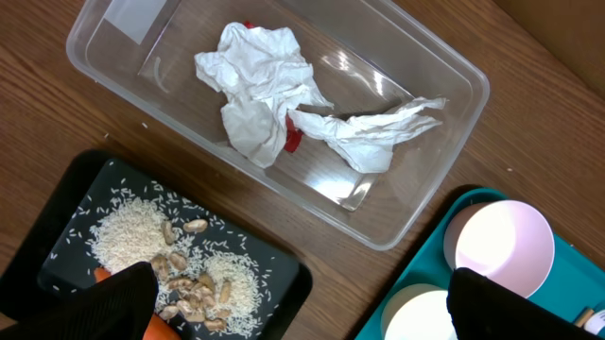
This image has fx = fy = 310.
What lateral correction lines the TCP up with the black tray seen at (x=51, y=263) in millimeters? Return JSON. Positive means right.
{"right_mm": -273}
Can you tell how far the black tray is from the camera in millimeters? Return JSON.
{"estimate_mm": 330}
